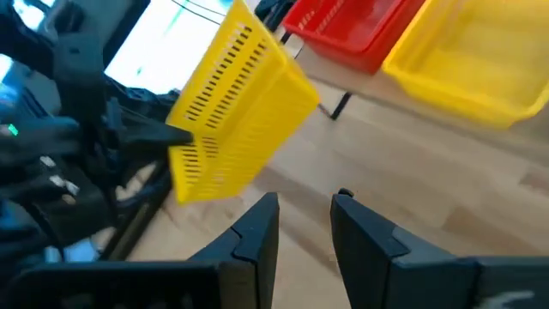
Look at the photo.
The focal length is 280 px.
The yellow basket at 252,89 lies roughly 0.21 m from the fingertips.
I can touch the red basket at 352,29 with my fingertips by moving 0.08 m right, 0.08 m up and 0.28 m forward.
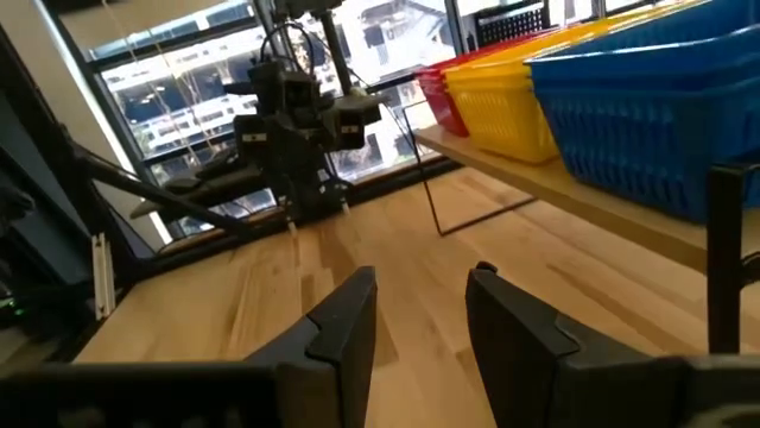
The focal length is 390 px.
The blue basket at 643,138 lies roughly 0.12 m from the fingertips.
I can touch the red basket at 431,77 with my fingertips by moving 0.04 m right, 0.05 m up and 0.34 m forward.
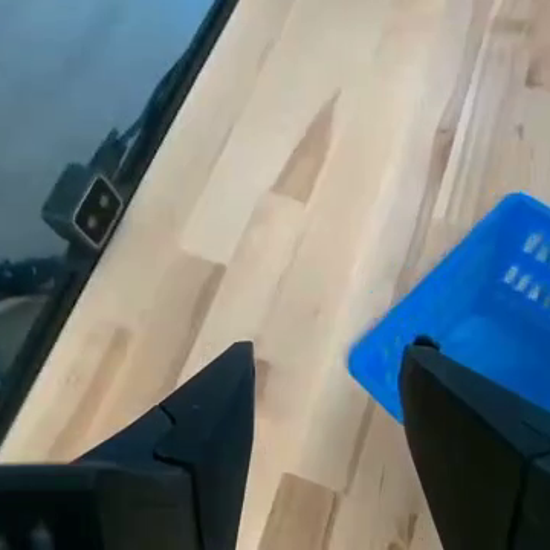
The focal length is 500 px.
The gripped blue basket at 541,306 lies roughly 0.28 m from the fingertips.
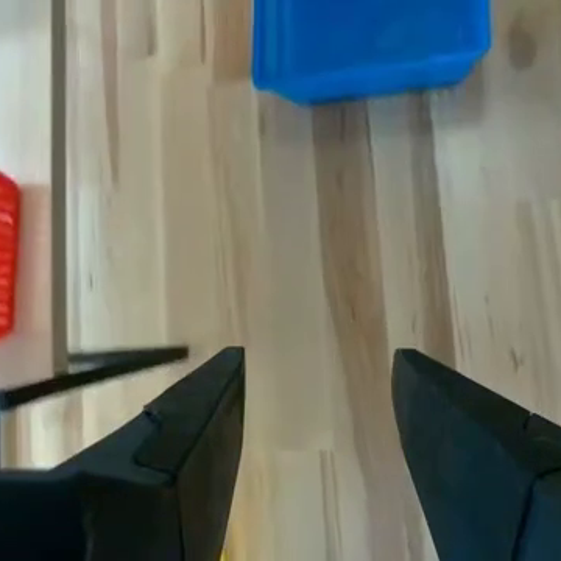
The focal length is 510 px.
The blue basket at 343,49 lies roughly 0.35 m from the fingertips.
